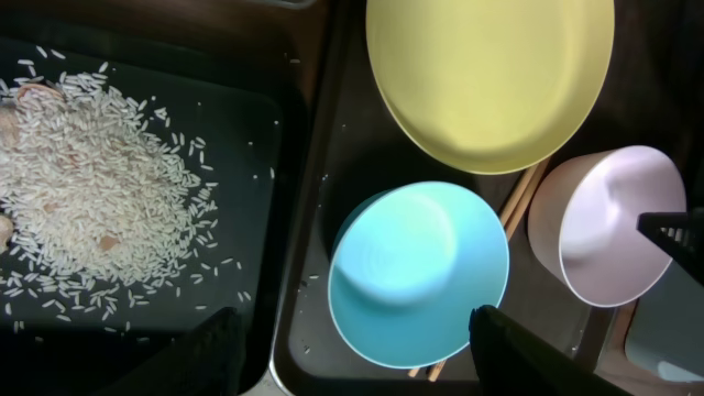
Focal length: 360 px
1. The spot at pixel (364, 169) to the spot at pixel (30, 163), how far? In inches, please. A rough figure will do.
roughly 7 inches
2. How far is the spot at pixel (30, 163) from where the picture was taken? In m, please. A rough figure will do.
roughly 0.19 metres
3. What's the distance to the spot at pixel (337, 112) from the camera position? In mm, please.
roughly 229 millimetres
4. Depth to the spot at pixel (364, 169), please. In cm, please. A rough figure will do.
roughly 24 centimetres
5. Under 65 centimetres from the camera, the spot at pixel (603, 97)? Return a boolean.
true
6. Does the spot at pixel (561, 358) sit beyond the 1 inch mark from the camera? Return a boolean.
true
